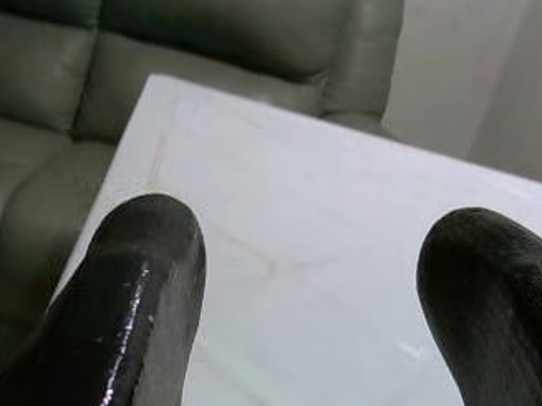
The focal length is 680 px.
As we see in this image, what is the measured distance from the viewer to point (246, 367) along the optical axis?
340 mm

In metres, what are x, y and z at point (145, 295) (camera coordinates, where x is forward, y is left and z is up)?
(0.071, 0.013, -0.010)

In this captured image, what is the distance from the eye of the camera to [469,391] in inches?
3.51

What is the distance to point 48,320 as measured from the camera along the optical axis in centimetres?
7.0

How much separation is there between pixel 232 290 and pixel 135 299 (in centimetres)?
33.3

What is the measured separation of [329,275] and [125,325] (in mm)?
393

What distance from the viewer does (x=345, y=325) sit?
1.324ft

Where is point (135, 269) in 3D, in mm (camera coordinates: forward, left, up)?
(75, 15, -7)

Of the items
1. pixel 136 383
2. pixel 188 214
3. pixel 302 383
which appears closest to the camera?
pixel 136 383

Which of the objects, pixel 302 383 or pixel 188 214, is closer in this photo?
pixel 188 214

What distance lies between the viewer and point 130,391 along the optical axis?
0.201 feet

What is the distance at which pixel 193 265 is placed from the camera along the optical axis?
0.097 meters

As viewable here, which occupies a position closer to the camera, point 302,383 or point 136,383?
point 136,383

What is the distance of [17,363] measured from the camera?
0.065 meters

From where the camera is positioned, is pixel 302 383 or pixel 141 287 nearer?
pixel 141 287

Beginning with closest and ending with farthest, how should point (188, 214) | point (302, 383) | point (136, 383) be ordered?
point (136, 383)
point (188, 214)
point (302, 383)

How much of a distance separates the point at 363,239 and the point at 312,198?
0.239 feet

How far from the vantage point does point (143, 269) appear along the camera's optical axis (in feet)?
0.247

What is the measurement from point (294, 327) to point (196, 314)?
28.7 centimetres

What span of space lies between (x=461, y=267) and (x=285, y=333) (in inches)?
11.55

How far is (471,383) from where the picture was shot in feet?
0.289

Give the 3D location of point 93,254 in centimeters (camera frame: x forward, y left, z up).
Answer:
(8.1, 2.1, -0.6)
